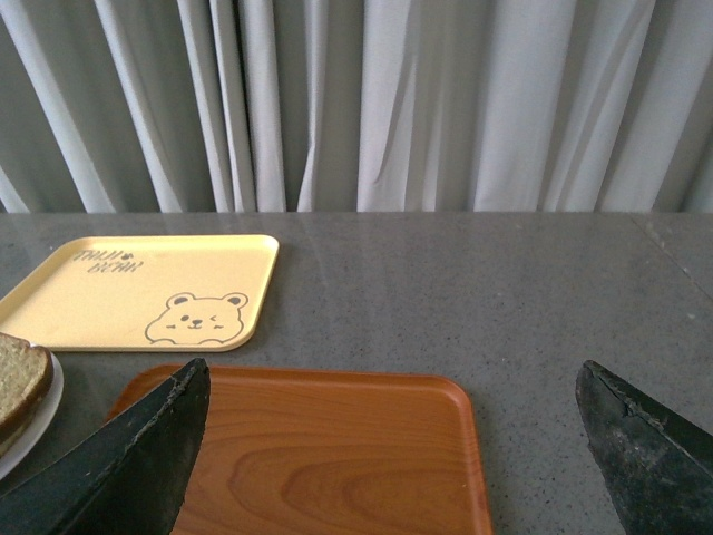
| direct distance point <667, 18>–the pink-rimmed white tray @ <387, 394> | not found |
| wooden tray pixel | <324, 456> |
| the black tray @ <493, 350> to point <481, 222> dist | can't see any black tray |
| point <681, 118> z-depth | 57.6 centimeters |
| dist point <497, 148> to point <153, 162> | 50.7 centimeters |
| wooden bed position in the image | no wooden bed in view |
